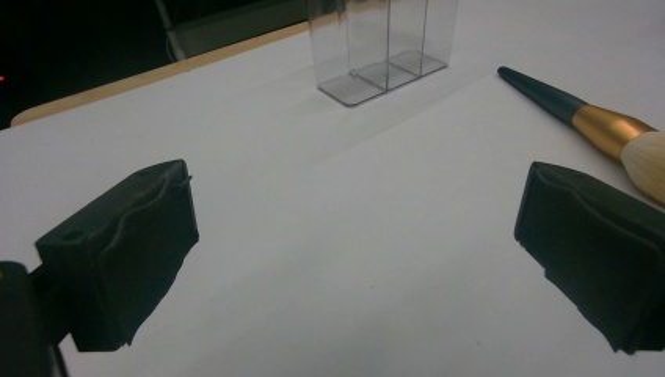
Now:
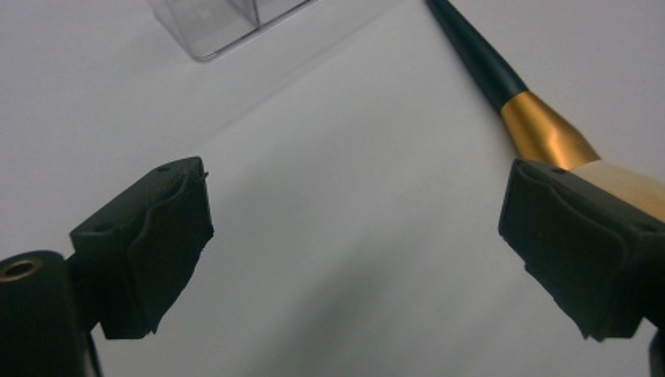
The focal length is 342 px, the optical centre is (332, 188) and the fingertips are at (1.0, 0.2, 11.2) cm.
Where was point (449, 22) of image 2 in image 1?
[519, 82]
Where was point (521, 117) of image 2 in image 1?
[587, 118]
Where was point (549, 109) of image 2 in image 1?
[609, 110]
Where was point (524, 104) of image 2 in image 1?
[588, 111]
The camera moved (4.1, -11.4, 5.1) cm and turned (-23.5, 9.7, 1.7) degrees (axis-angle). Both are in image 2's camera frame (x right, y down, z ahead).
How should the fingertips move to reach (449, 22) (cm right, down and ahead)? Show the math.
Same point in image 1: (519, 82)
Lens distortion: small
Corrected for the turn = (519, 82) rotated by (23.5, -9.7, -1.7) degrees = (478, -94)
Parallax in y = -94 - 22 = -116 px
Pixels from centre = -94 - 188 = -282 px
Depth = (focal length * move down - pixels from centre * move ahead) / parallax = (342 * (-11.4) - (-282) * 5.1) / (-116) = (-3898.8 - (-1438.2)) / (-116) = -2460.6 / (-116) = 21.2 cm
Right of the camera = (x - centre x) * depth / focal length = (449 - 332) * 21.2 / 342 = 7.3 cm
Down from the camera = (y - centre y) * depth / focal length = (22 - 188) * 21.2 / 342 = -10.3 cm
From the fingertips = (right, down, depth) - fingertips = (7.3, -10.3, 21.2) - (1.0, 0.2, 11.2) = (6.3, -10.5, 10.0) cm
Would closing now pinch that exact spot? no
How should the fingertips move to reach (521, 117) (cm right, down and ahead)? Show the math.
Same point in image 1: (587, 118)
Lens distortion: small
Corrected for the turn = (587, 118) rotated by (23.5, -9.7, -1.7) degrees = (538, -41)
Parallax in y = -41 - 117 = -158 px
Pixels from centre = -41 - 188 = -229 px
Depth = (focal length * move down - pixels from centre * move ahead) / parallax = (342 * (-11.4) - (-229) * 5.1) / (-158) = (-3898.8 - (-1167.9)) / (-158) = -2730.9 / (-158) = 17.3 cm
Right of the camera = (x - centre x) * depth / focal length = (521 - 332) * 17.3 / 342 = 9.6 cm
Down from the camera = (y - centre y) * depth / focal length = (117 - 188) * 17.3 / 342 = -3.6 cm
From the fingertips = (right, down, depth) - fingertips = (9.6, -3.6, 17.3) - (1.0, 0.2, 11.2) = (8.6, -3.8, 6.1) cm
Would closing now pinch that exact spot? no
